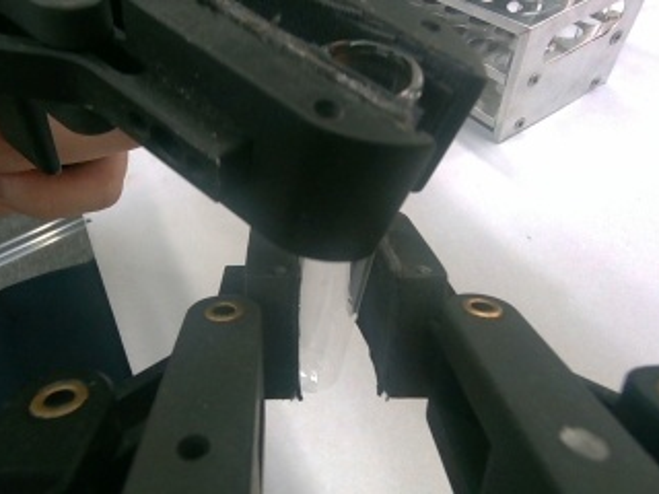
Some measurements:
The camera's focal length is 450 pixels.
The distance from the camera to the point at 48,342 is 276 mm.
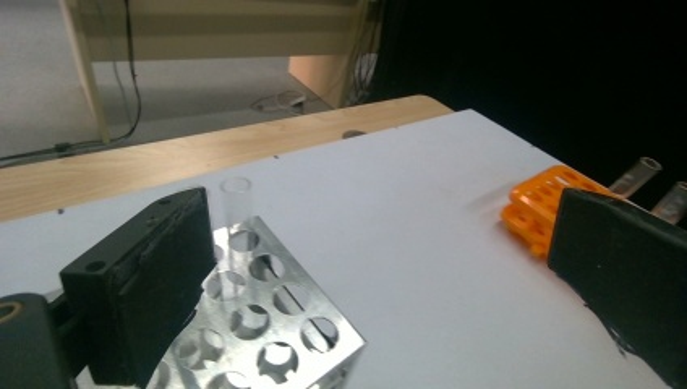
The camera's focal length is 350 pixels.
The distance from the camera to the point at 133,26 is 1236 mm.
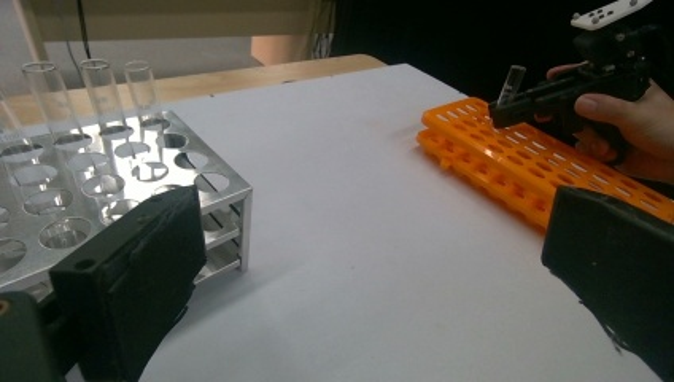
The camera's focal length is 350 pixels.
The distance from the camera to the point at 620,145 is 358 mm.
